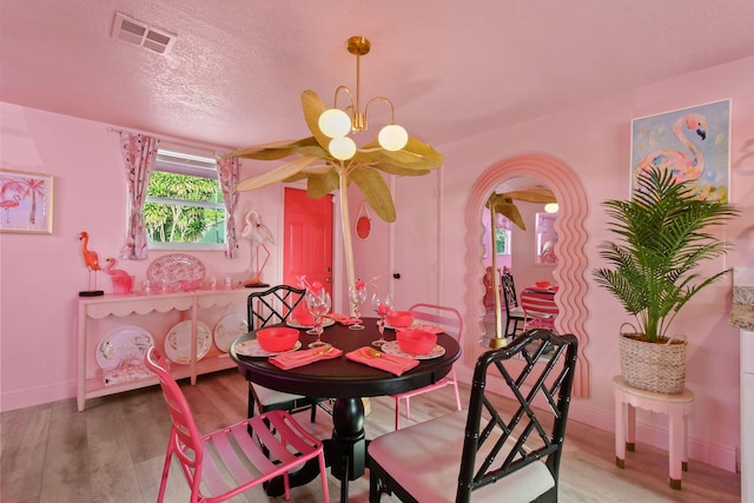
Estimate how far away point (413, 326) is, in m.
1.94
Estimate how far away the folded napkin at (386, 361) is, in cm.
139.5
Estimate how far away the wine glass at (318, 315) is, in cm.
172.4
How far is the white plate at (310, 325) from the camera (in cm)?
208.4
